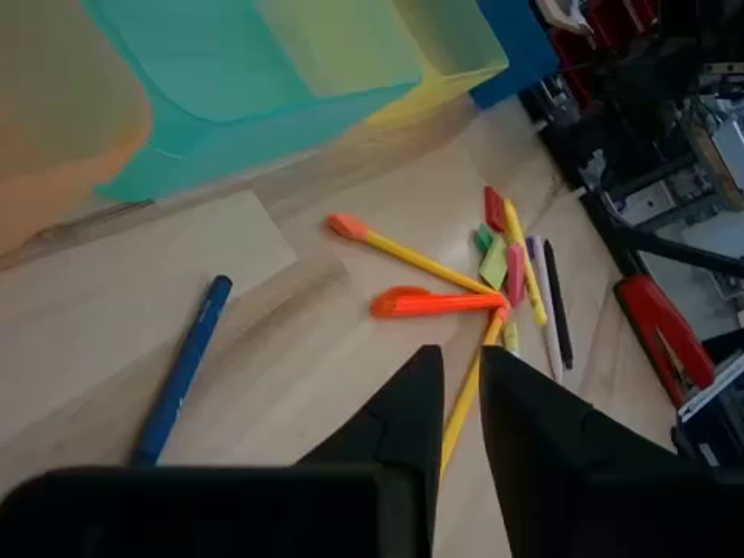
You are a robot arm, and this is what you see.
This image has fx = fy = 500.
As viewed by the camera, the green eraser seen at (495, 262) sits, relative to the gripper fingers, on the right.
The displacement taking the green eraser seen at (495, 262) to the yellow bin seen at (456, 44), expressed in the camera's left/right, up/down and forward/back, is 1.1 inches left, 8.1 inches up and 2.2 inches forward.
